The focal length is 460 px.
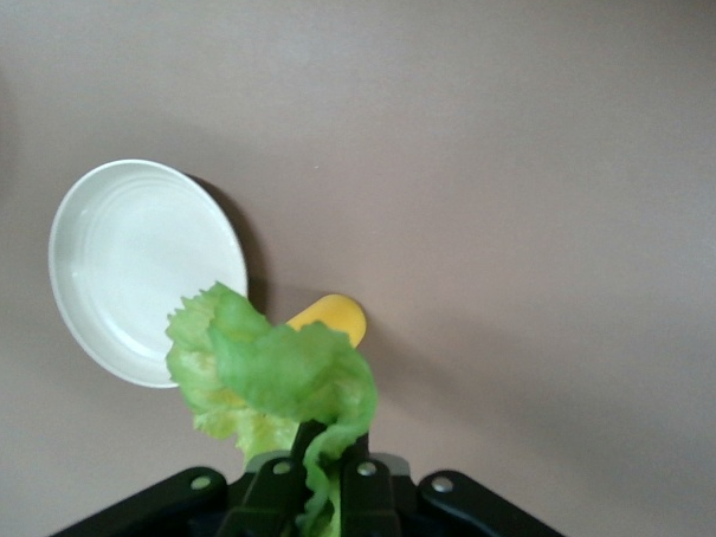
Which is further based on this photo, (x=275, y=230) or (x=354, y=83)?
(x=275, y=230)

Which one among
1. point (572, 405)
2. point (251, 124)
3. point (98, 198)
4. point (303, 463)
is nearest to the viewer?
point (303, 463)

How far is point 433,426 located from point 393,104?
0.821 ft

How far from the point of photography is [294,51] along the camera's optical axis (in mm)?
345

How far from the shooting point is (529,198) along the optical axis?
31.5 cm

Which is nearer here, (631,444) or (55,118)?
(631,444)

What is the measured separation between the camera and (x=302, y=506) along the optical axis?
4.60 inches

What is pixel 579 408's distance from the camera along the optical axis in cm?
33.0

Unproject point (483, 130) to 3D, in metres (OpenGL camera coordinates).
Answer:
(0.087, 0.096, -0.316)

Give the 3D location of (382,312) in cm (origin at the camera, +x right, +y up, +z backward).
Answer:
(2.0, -3.5, -36.0)

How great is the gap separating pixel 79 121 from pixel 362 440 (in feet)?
1.355

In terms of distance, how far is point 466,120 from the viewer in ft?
1.043

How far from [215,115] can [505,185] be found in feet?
0.769

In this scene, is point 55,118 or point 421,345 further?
point 55,118

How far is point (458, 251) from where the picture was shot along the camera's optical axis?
1.100ft

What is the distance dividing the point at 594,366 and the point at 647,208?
0.115 m

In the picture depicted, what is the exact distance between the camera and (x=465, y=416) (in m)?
0.356

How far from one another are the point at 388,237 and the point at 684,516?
295 millimetres

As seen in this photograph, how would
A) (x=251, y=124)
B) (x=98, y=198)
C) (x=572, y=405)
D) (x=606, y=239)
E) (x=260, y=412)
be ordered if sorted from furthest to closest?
(x=98, y=198)
(x=251, y=124)
(x=572, y=405)
(x=606, y=239)
(x=260, y=412)

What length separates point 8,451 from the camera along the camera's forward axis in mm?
513

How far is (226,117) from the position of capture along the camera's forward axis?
36.9cm

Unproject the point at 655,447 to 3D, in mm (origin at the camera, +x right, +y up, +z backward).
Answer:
(213, -129, -320)

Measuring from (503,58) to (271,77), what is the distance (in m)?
0.172
